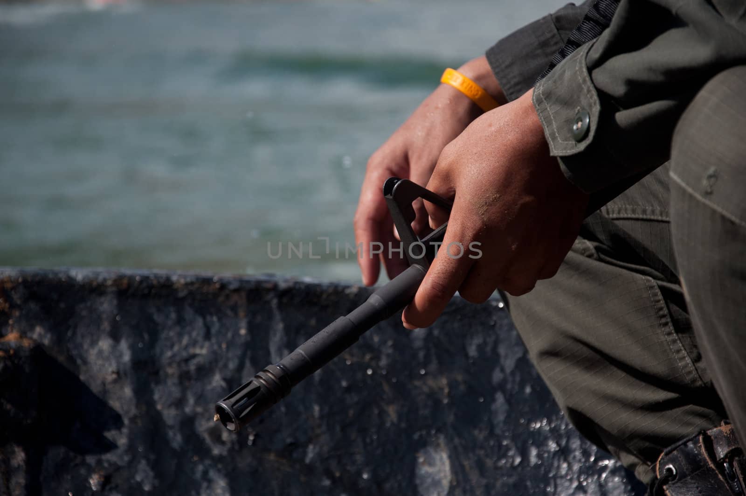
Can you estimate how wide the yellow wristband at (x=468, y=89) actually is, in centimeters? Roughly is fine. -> 1
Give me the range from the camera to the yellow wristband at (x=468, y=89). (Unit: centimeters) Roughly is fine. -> 85
